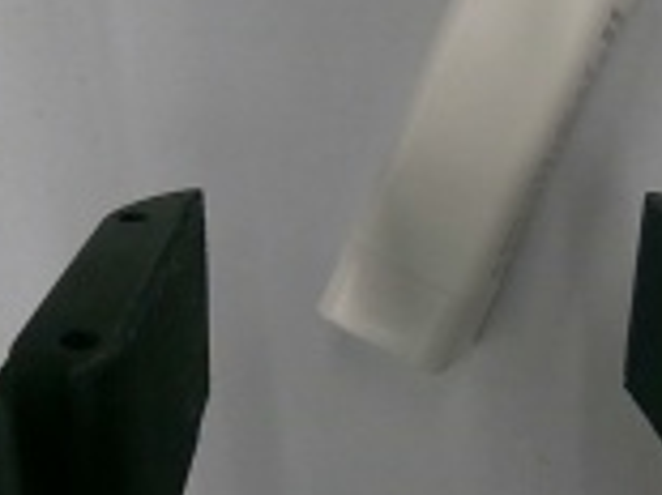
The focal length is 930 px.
Compute the depth of the spot at (121, 420) in camera coordinates. Report lengths in inches. Format: JSON
Answer:
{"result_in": 2.9}
Which is closer to the camera if you compare the white tube seen at (536, 44) and the spot at (659, 296)? Format: JSON
Answer:
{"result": "spot at (659, 296)"}
How far does the camera sit from the spot at (454, 10) (inches)? Format: JSON
Answer:
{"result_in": 4.8}
